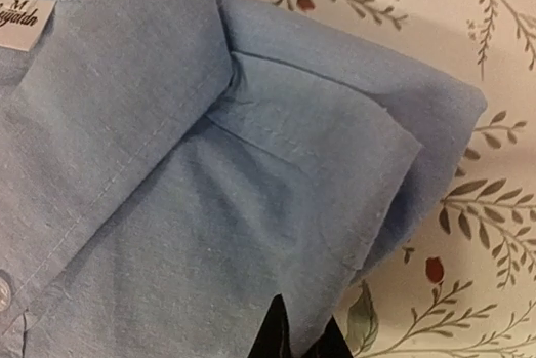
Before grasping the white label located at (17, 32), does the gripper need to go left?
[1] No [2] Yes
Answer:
[2] Yes
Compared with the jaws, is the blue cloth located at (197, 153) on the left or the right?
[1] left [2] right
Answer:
[1] left
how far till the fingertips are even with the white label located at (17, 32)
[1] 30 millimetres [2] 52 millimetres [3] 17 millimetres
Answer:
[1] 30 millimetres
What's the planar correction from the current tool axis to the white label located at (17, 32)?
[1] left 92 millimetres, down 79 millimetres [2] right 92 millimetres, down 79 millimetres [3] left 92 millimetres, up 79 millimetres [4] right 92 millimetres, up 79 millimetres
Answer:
[3] left 92 millimetres, up 79 millimetres
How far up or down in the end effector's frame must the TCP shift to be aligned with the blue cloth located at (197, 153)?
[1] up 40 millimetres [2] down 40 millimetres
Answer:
[1] up 40 millimetres
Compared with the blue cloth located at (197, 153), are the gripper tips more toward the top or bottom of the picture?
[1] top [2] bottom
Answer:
[2] bottom
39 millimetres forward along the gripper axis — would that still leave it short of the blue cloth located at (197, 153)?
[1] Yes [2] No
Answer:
[2] No
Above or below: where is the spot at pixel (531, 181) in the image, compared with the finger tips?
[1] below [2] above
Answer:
[2] above
